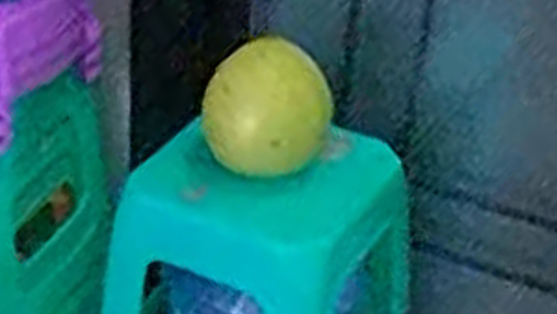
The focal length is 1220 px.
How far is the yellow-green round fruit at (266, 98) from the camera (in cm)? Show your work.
Edges: (266, 35), (266, 178)
Real size ≈ 17.2 cm
Apparent size = 178 − 35 = 143 px
Distance = focal length × real size ÷ apparent size = 1220 × 17.2 ÷ 143 = 146.7 cm
